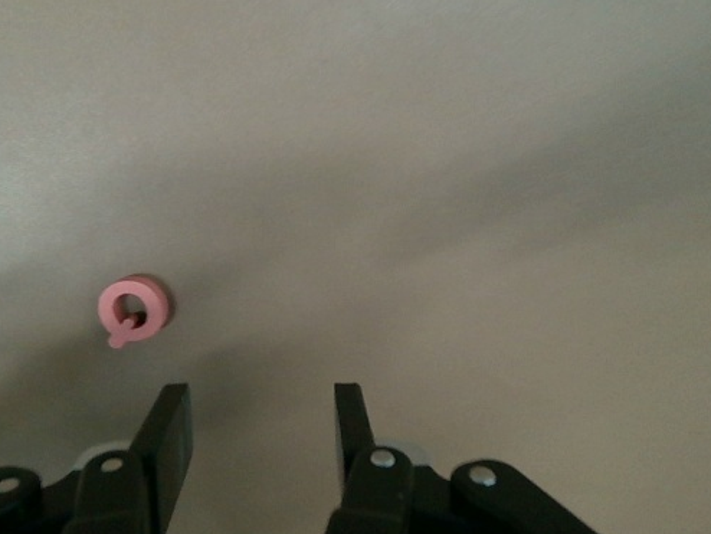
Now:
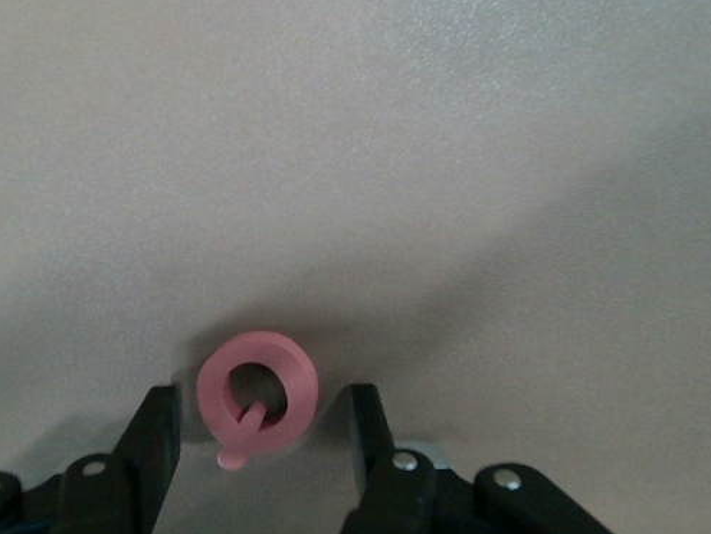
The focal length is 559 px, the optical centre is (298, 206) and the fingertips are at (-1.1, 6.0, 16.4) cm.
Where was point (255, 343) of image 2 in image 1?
[129, 283]
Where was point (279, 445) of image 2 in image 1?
[143, 336]
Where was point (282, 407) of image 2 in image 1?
[146, 317]
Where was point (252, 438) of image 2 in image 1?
[128, 332]
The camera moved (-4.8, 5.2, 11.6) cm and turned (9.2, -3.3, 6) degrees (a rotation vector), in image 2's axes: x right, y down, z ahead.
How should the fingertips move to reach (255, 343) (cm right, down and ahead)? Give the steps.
Same point in image 1: (129, 283)
Lens distortion: small
With the camera's turn undone = (129, 283) rotated by (-9.2, 3.3, -6) degrees = (172, 392)
Disparity in x = 172 - 255 = -83 px
Pixels from centre = 172 - 298 = -126 px
Depth = (focal length * move right - pixels from centre * move ahead) / disparity = (559 * (-4.8) - (-126) * 11.6) / (-83) = (-2683.2 - (-1461.6)) / (-83) = -1221.6 / (-83) = 14.7 cm
Right of the camera = (x - centre x) * depth / focal length = (255 - 298) * 14.7 / 559 = -1.1 cm
Down from the camera = (y - centre y) * depth / focal length = (343 - 206) * 14.7 / 559 = 3.6 cm
Offset = (right, down, depth) - fingertips = (-1.1, 3.6, 14.7) - (-1.1, 6.0, 16.4) = (0.0, -2.4, -1.7) cm
Between the fingers? no
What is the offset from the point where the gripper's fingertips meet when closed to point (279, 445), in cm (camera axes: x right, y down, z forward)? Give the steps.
Same point in image 1: (143, 336)
Lens distortion: small
With the camera's turn undone = (143, 336) rotated by (-9.2, 3.3, -6) degrees = (189, 447)
Disparity in x = 189 - 279 = -90 px
Pixels from centre = 189 - 298 = -109 px
Depth = (focal length * move right - pixels from centre * move ahead) / disparity = (559 * (-4.8) - (-109) * 11.6) / (-90) = (-2683.2 - (-1264.4)) / (-90) = -1418.8 / (-90) = 15.8 cm
Right of the camera = (x - centre x) * depth / focal length = (279 - 298) * 15.8 / 559 = -0.5 cm
Down from the camera = (y - centre y) * depth / focal length = (445 - 206) * 15.8 / 559 = 6.8 cm
Offset = (right, down, depth) - fingertips = (-0.5, 6.8, 15.8) - (-1.1, 6.0, 16.4) = (0.6, 0.8, -0.6) cm
Between the fingers? yes
